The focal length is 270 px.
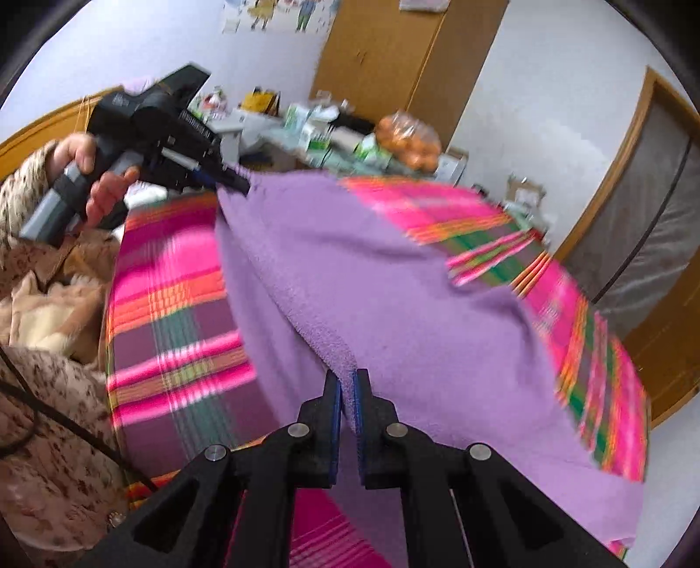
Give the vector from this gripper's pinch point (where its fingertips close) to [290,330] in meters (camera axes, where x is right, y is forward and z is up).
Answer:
(-0.039, 0.047, 0.021)

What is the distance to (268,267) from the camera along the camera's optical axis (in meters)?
0.20

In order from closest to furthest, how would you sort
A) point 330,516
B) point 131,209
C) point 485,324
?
point 330,516
point 485,324
point 131,209

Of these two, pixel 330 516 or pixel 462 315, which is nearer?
pixel 330 516

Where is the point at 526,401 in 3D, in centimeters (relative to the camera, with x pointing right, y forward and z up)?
(14.3, 17.1, -7.6)

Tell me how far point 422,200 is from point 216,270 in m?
0.36

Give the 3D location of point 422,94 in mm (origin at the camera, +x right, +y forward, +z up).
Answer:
(374, 985, 1058)

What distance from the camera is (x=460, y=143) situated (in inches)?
54.58

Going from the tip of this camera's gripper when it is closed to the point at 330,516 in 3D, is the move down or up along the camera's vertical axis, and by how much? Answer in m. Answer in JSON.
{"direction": "down", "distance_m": 0.081}

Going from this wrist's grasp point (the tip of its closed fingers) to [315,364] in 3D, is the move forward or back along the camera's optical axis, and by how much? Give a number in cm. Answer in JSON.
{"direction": "forward", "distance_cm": 3.4}

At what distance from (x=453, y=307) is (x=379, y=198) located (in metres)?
0.24

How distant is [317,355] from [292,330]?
0.03 m

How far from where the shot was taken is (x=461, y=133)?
1349 millimetres

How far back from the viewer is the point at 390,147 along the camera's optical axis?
0.95 meters

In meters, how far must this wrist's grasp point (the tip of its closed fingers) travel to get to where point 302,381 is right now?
0.04

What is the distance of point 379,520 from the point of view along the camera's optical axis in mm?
116

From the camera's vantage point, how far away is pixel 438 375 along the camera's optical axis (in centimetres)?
17.2

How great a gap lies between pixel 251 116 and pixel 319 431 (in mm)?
1546

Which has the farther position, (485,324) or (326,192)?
(326,192)

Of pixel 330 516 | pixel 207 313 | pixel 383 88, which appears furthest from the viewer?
pixel 383 88

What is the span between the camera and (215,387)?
0.493 feet

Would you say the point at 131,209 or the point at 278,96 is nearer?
the point at 131,209

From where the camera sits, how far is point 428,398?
16.0 centimetres

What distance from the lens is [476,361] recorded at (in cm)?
18.4

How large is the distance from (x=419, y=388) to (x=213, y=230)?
24.3 cm

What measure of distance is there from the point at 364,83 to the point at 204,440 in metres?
1.61

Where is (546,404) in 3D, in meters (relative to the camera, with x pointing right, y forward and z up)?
(0.168, 0.171, -0.083)
